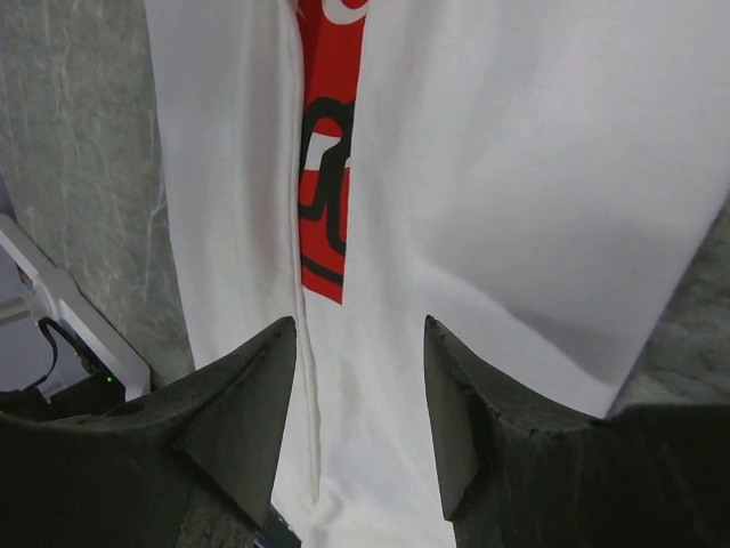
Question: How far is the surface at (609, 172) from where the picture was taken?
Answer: 12.2 centimetres.

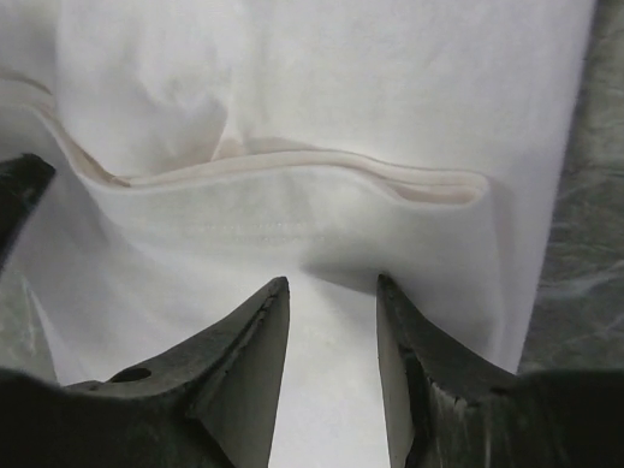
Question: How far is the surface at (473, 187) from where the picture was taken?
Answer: 11.3 centimetres.

